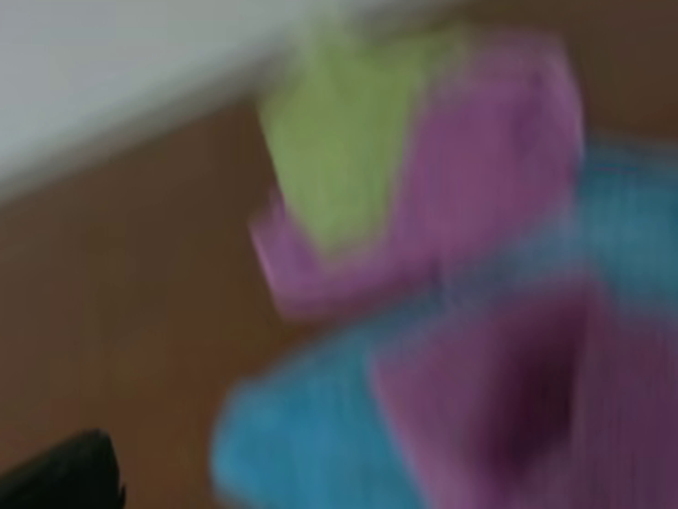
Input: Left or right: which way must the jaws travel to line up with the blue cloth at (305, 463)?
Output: Left
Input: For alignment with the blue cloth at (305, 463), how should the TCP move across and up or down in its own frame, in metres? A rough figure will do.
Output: Left 0.05 metres, then down 0.15 metres
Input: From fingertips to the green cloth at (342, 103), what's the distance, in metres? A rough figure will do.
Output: 0.33 metres
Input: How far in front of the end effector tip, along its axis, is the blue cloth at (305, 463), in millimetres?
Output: 161 millimetres
